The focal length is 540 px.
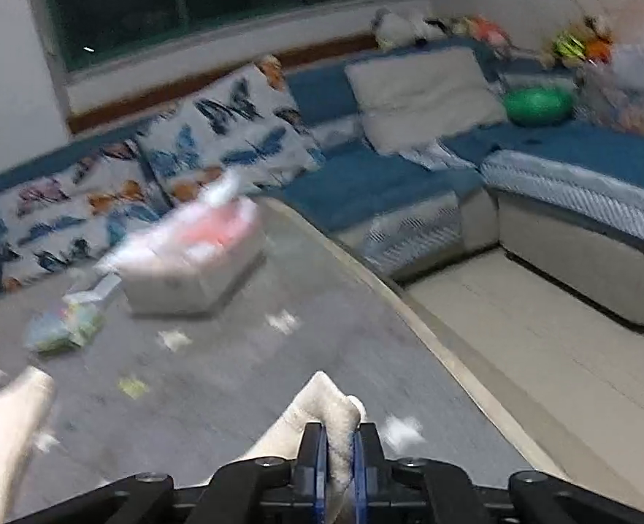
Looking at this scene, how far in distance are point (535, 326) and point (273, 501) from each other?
1447mm

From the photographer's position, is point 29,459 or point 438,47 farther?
point 438,47

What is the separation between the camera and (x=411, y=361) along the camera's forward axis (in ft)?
1.019

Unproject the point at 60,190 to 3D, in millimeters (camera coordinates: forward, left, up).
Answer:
(1834, 965, 278)

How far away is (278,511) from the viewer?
0.090m

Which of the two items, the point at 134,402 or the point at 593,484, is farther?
the point at 134,402

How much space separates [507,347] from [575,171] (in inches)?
20.83

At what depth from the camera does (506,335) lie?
4.605ft

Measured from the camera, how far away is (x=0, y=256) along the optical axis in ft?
5.643

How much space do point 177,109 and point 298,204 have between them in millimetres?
651

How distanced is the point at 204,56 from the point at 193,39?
11.1 centimetres

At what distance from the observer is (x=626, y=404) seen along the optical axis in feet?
3.484

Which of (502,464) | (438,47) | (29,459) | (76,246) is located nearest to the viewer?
(502,464)

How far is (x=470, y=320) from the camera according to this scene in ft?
4.939

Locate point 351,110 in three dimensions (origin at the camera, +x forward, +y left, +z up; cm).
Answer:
(219.4, -12.0, 62.8)

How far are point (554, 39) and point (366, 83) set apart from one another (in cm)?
87.8

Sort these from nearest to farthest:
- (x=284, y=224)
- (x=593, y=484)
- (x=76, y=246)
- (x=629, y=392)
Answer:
(x=593, y=484), (x=284, y=224), (x=629, y=392), (x=76, y=246)

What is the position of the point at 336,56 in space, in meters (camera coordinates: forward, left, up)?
(2.494, -0.067, 0.992)

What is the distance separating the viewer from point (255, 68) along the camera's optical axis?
2.002 metres

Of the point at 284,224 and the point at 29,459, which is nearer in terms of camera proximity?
the point at 29,459

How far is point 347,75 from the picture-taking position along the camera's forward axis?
2166mm

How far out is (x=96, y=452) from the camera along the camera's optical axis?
296 mm

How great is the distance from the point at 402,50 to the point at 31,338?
217.1cm
